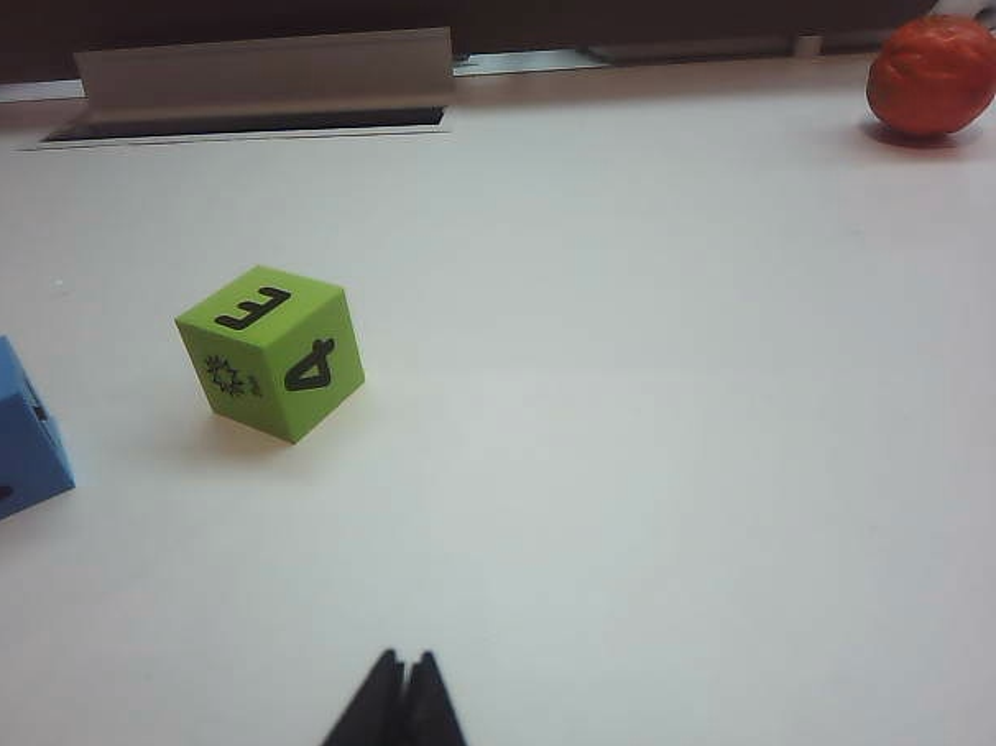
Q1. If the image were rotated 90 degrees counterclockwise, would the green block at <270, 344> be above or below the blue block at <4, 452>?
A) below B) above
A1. B

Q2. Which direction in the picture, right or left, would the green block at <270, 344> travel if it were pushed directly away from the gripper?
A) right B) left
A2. B

